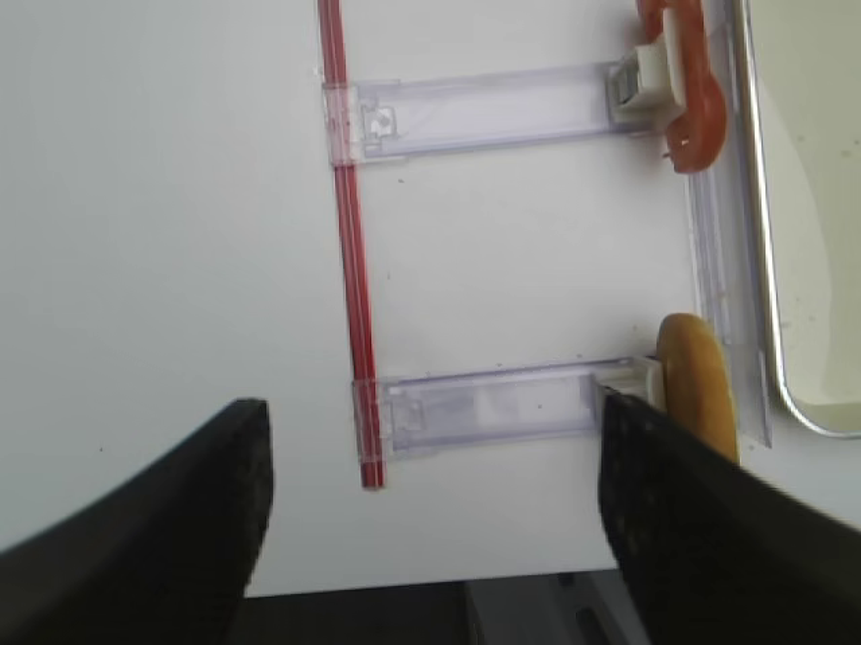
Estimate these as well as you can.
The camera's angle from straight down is 3°.
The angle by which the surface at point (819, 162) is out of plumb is 90°.
